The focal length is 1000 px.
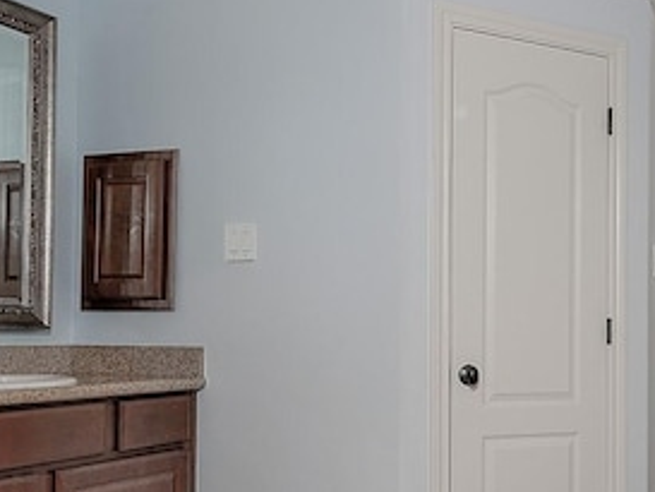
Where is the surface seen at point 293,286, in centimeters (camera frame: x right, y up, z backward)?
(-11, -14, -327)

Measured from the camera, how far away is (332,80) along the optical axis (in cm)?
328

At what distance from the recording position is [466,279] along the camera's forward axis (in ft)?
10.4

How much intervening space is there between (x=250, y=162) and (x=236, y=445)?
94 centimetres

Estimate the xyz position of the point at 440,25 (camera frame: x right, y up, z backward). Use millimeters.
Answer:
(361, 691, -3206)

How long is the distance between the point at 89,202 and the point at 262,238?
0.70m

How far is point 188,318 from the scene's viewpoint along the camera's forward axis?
346 cm

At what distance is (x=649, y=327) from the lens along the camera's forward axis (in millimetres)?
3505

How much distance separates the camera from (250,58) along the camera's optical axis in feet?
11.2

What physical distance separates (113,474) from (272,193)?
1.02 meters

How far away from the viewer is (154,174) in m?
3.52

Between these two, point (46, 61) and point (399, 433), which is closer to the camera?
point (399, 433)

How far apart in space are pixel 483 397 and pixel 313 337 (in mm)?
585

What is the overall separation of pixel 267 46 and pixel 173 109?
41cm

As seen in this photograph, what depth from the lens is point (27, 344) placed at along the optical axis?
3521 millimetres

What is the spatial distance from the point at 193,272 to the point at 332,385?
0.65 meters

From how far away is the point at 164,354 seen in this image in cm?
348

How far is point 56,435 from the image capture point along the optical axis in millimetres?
2806

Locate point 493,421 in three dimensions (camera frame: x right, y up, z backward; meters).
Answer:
(0.54, -0.57, -3.18)
